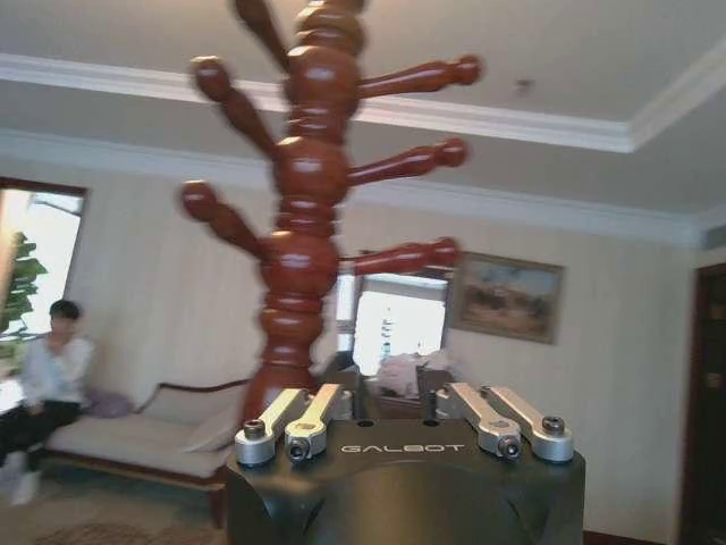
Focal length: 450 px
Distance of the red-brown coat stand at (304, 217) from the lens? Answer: Roughly 438 millimeters from the viewpoint.
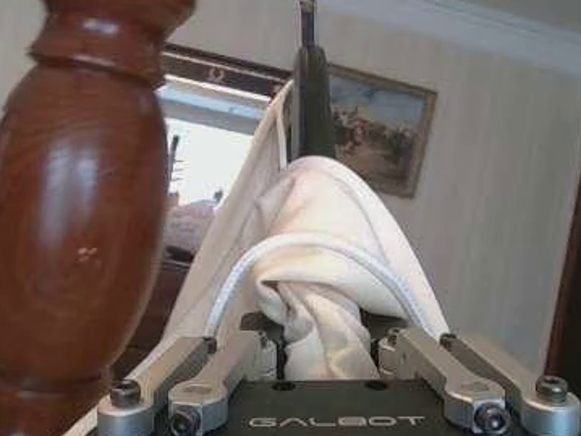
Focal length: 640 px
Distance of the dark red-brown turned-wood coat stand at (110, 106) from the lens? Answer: Roughly 251 millimeters from the viewpoint.
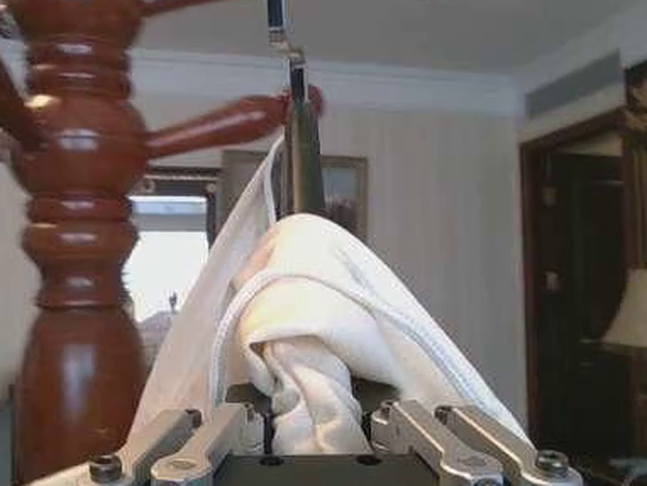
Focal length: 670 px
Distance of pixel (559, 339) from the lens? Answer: Roughly 3868 millimeters from the viewpoint.
